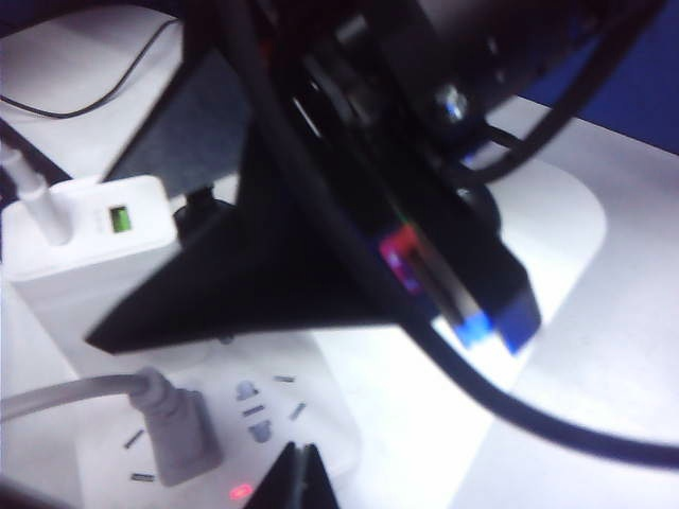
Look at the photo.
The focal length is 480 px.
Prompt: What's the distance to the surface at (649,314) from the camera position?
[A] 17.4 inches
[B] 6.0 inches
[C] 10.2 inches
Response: C

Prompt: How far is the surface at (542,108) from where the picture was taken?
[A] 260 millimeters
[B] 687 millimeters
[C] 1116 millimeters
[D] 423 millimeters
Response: D

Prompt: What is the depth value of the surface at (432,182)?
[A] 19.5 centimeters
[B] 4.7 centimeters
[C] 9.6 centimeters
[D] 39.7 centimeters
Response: C

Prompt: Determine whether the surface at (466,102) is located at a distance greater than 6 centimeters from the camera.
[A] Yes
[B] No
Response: A

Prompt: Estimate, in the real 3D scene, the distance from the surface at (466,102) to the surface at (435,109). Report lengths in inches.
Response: 0.3 inches.

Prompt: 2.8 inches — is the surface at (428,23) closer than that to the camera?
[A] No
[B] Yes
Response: A

